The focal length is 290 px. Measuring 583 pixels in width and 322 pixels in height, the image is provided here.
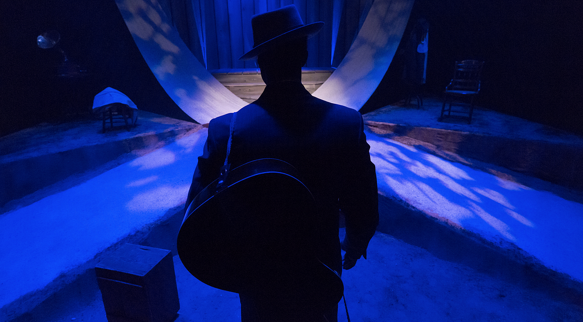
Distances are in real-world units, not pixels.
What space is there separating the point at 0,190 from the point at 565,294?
4093 mm

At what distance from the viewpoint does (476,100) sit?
4.64 m

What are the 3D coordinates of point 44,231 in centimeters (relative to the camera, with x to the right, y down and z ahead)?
(-160, 45, 189)

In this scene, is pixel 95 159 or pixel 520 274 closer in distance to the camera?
pixel 520 274

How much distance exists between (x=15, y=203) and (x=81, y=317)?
1558 mm

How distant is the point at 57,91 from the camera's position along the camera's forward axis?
4.12 meters

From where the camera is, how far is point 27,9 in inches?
147

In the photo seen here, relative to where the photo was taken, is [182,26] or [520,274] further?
[182,26]

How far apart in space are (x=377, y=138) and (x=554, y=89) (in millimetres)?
2108

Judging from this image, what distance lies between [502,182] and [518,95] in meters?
2.01

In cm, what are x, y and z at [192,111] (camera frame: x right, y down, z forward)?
(-143, -72, 424)

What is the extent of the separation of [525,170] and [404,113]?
5.27ft

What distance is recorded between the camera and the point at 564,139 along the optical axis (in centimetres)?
277

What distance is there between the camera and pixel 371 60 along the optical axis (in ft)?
15.0

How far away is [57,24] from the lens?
162 inches

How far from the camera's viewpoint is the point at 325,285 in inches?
27.9

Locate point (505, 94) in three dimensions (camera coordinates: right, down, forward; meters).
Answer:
(3.01, -0.93, 4.10)

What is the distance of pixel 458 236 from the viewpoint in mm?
1992

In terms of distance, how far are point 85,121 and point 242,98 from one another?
2.59 m

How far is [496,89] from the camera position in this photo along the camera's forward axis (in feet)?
13.9

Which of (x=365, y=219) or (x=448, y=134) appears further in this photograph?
(x=448, y=134)

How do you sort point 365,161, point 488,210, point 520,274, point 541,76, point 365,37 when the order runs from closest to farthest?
point 365,161
point 520,274
point 488,210
point 541,76
point 365,37

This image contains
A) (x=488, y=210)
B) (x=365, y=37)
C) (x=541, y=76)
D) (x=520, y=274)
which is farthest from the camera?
(x=365, y=37)
